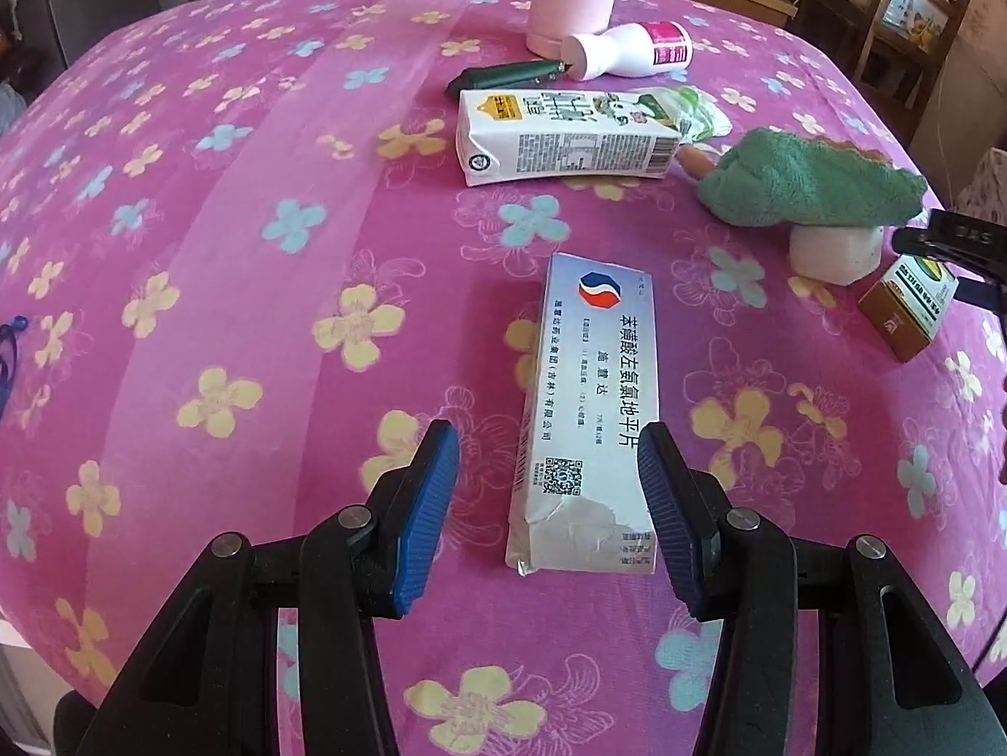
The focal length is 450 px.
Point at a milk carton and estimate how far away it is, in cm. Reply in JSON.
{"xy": [567, 136], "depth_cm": 21.5}
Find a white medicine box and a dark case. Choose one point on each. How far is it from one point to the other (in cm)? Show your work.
White medicine box: pixel (589, 413), depth ~ 15.3 cm
Dark case: pixel (504, 77), depth ~ 26.1 cm
Offset across the image ~ 19.7 cm
Depth offset = 26.1 - 15.3 = 10.8 cm
Distance = sqrt(offset across the image**2 + depth offset**2) = sqrt(19.7**2 + 10.8**2) = 22.5 cm
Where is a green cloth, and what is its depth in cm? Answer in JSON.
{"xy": [808, 182], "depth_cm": 19.4}
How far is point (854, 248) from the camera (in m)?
0.203
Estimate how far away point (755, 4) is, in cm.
102.0
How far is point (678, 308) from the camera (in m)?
0.207
